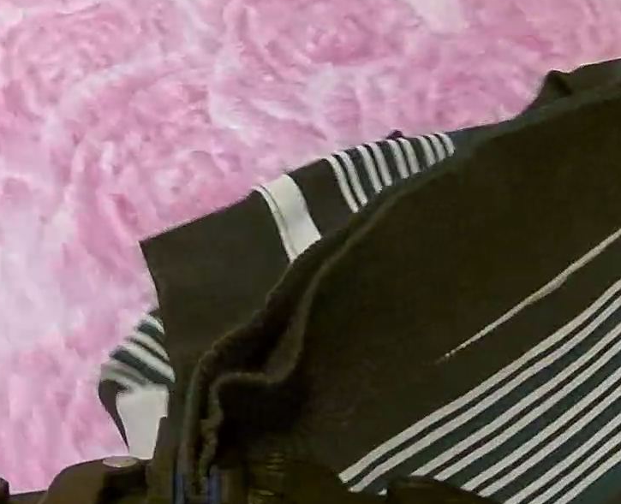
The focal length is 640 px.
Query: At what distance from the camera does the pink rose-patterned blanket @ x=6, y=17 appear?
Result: about 323 mm
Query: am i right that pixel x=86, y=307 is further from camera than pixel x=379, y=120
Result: nope
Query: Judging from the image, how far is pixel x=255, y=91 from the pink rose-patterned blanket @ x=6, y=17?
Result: about 154 mm
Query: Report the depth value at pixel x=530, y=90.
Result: about 354 mm
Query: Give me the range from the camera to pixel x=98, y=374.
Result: about 252 mm
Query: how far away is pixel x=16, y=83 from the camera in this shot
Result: about 305 mm
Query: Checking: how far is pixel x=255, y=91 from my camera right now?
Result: about 323 mm
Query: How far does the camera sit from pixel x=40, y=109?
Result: about 301 mm
